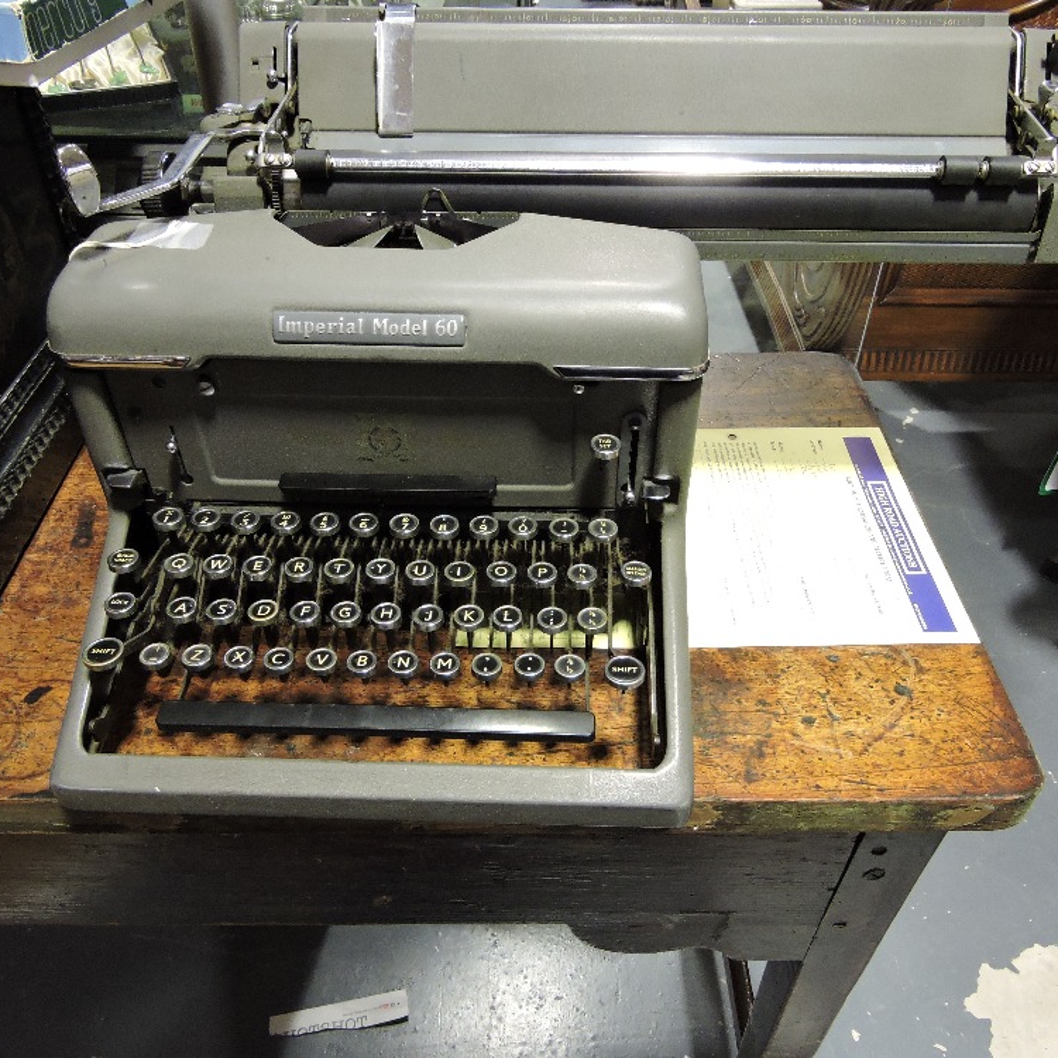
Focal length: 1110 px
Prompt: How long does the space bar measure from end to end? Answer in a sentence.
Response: From one end to the other, the space bar is roughly 194 millimetres.

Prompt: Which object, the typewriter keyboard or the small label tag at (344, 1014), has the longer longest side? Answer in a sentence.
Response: When the typewriter keyboard is compared to the small label tag at (344, 1014), the one with the greater longest dimension is the typewriter keyboard.

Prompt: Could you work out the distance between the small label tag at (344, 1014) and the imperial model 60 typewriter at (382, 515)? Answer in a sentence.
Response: The distance separating the small label tag at (344, 1014) and the imperial model 60 typewriter at (382, 515) is roughly 431 millimetres.

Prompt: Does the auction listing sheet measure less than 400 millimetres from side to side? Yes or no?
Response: yes

